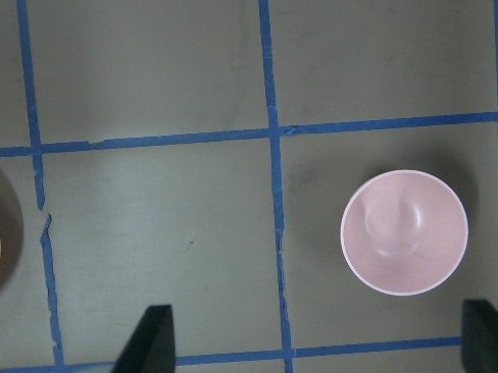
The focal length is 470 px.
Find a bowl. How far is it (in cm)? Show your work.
Position in the image: (405, 220)
Edges: (341, 232), (467, 232)
Size in the image = 467 - 341 = 126 px
Physical size ≈ 11.7 cm
Depth = focal length · physical size / size in the image = 470 · 11.7 / 126 = 43.6 cm
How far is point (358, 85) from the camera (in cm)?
47.7
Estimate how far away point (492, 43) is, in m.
0.473
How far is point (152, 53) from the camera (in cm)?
47.2
